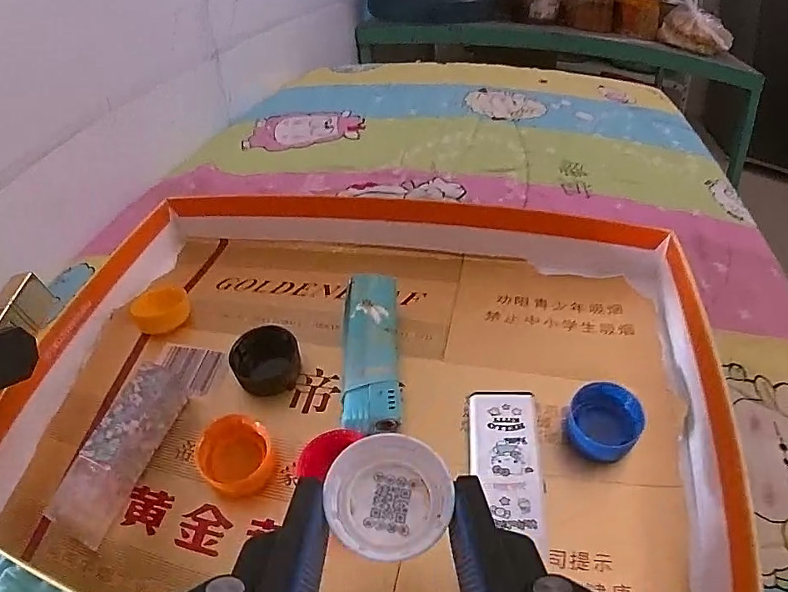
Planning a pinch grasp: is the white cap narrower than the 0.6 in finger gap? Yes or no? No
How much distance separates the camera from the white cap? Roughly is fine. About 5 in from the camera.
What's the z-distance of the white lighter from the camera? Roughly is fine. Approximately 7 in.
